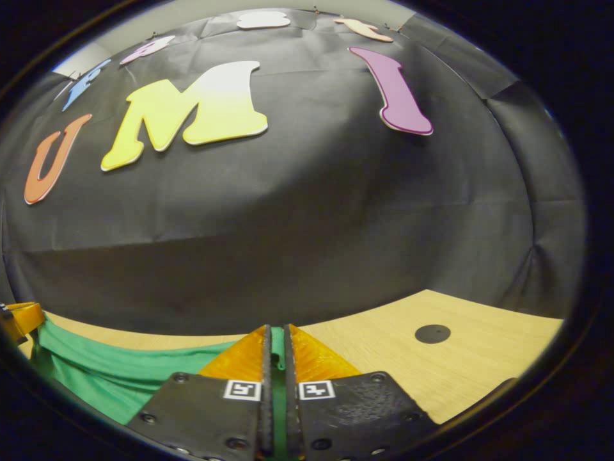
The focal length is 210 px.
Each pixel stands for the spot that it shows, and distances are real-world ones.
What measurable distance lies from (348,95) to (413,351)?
19.17 inches

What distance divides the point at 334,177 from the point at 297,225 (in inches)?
4.09

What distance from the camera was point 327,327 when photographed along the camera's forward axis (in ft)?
1.034

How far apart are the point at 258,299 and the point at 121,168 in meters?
0.377

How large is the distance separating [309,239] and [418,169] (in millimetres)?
268

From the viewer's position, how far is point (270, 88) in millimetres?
297

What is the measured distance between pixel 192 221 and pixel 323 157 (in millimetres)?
229

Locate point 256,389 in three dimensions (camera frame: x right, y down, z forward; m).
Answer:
(-0.016, 0.069, 0.053)

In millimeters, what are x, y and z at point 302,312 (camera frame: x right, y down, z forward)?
(-5, 162, 330)

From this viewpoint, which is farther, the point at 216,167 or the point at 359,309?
the point at 359,309

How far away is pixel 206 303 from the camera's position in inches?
11.28

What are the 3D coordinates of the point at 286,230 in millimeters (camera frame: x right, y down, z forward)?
(-31, -1, 303)

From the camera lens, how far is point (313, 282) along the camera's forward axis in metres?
0.328

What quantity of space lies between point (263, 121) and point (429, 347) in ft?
1.519

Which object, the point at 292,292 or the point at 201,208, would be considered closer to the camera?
the point at 201,208

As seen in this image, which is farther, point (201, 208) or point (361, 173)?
point (361, 173)

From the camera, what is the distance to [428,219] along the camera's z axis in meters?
0.359

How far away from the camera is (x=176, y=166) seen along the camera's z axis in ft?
0.865

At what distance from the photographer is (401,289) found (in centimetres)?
37.7

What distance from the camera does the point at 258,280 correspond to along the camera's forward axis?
30.5 cm

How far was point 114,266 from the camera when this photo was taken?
9.10 inches
